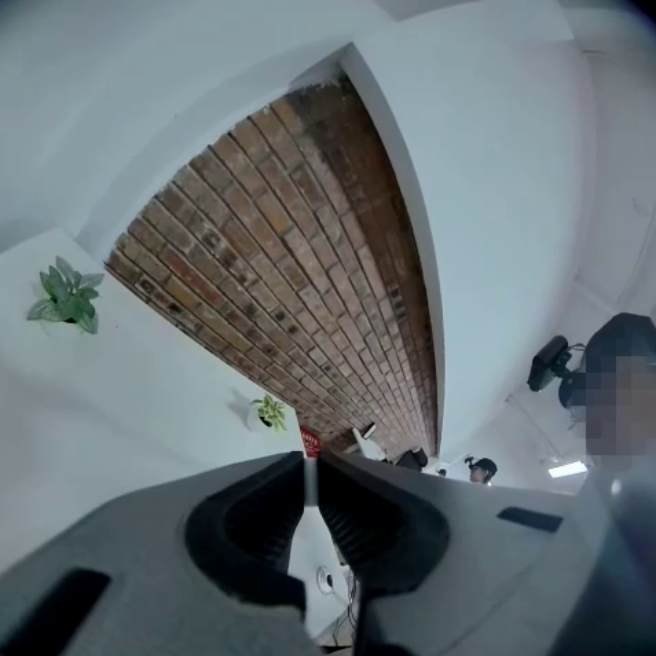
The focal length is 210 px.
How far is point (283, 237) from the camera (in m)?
0.537
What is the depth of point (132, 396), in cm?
24.3
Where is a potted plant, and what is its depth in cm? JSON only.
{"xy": [267, 414], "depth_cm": 41.9}
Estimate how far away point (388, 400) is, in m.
1.361
